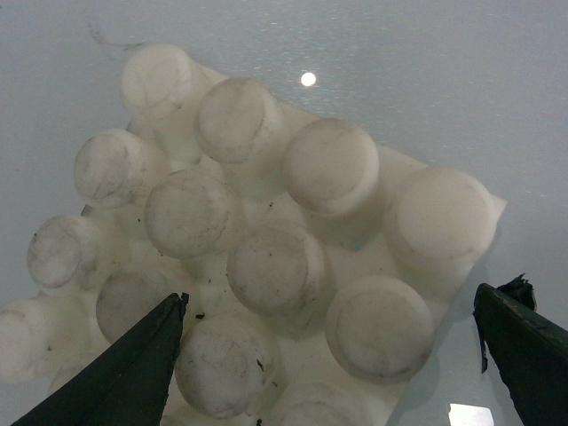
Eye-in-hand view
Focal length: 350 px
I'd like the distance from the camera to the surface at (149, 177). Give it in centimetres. Its depth is about 11.6 centimetres.
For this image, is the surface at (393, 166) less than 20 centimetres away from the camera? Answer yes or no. yes
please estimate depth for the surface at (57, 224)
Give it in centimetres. It's roughly 11.8 centimetres from the lens.
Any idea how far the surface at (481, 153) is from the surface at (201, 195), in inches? The distance is about 3.6 inches.
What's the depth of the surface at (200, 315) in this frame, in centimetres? 11.1 centimetres.
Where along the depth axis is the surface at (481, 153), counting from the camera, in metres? 0.115 metres.
